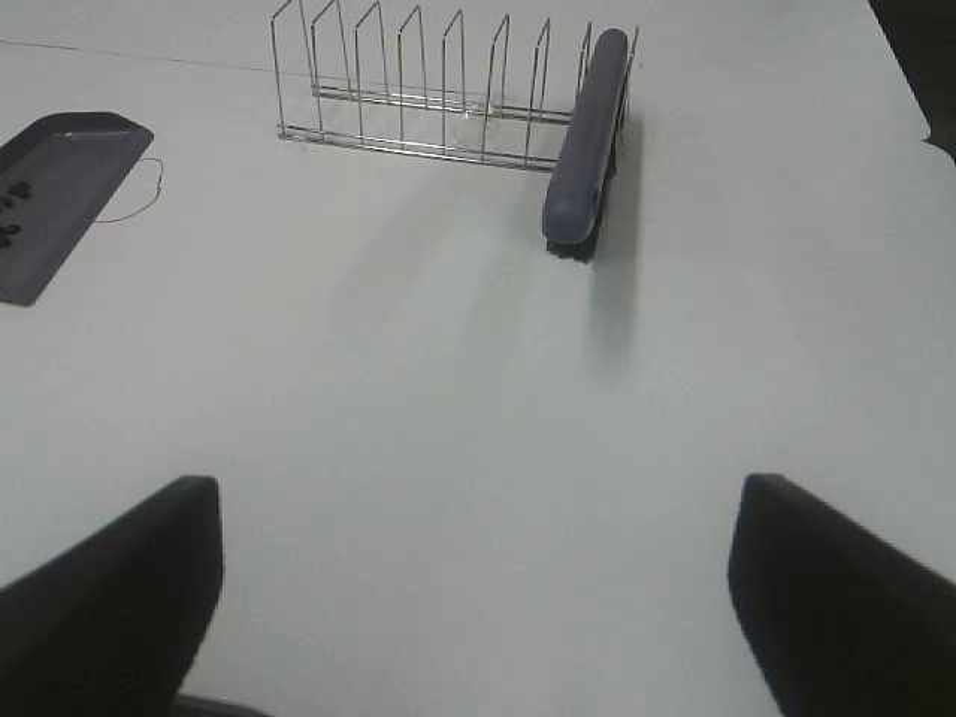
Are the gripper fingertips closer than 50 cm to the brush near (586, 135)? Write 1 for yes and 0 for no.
1
